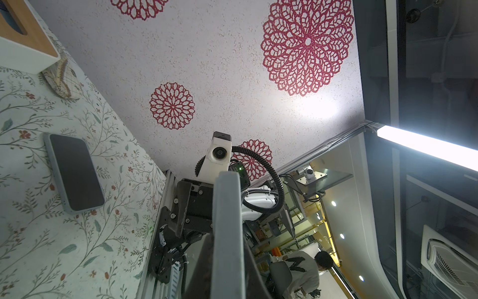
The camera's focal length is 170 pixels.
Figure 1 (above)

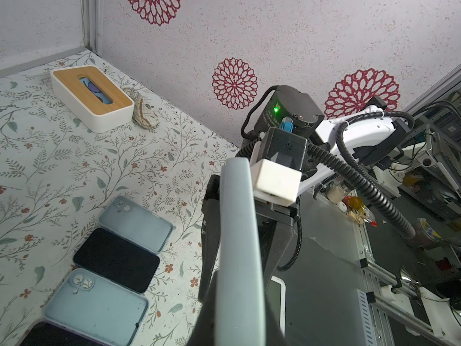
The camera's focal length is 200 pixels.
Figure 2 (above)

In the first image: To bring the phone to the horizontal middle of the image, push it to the right.
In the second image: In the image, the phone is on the left.
